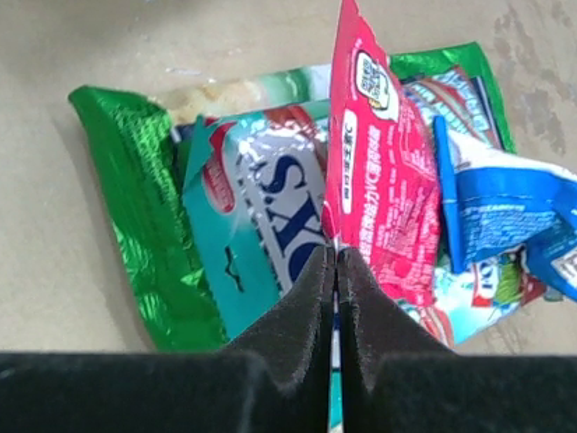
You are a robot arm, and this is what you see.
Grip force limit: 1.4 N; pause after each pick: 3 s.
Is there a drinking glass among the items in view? No, there isn't.
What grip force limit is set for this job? The grip force limit is 1.4 N.
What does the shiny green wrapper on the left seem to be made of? It seems to be made of thin, shiny plastic or foil.
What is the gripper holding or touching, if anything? The gripper's tips seem to be pinching the edge of the red-pink packet.
Where along the depth axis is the green packet near (141, 214), counting from the camera, in centimeters? 24.5
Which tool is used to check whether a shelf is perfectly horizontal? A spirit level.
